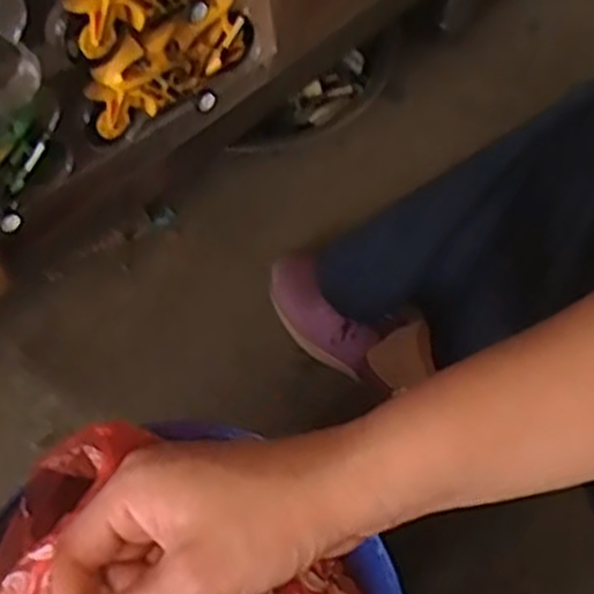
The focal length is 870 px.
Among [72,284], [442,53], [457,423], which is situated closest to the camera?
[457,423]

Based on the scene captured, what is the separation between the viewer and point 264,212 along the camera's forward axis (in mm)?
915

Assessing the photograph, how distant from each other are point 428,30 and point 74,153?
0.58 metres

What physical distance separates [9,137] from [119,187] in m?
0.43

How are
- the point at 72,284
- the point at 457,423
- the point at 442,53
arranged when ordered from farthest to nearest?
the point at 442,53, the point at 72,284, the point at 457,423

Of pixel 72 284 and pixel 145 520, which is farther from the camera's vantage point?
pixel 72 284

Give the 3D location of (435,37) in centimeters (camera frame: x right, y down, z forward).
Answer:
(14.4, -27.2, 96.0)

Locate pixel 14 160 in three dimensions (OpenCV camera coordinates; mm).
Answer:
(-145, -69, 445)

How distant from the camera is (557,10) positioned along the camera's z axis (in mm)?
1056

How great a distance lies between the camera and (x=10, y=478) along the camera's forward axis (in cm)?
76.5

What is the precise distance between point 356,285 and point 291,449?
0.27 meters

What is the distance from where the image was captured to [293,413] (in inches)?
32.07

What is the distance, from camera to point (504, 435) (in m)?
0.29

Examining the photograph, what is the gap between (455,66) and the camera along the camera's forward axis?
971 mm

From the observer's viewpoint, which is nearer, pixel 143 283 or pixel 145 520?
pixel 145 520

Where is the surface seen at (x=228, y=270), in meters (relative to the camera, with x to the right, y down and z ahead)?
(-0.068, -0.025, 0.865)

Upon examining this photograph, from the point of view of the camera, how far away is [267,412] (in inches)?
32.43

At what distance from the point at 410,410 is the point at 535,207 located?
16.1 cm

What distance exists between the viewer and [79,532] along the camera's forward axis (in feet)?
1.03

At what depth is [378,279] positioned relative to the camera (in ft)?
1.81

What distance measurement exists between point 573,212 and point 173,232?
544 mm

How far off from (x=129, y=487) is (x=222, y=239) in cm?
57.5
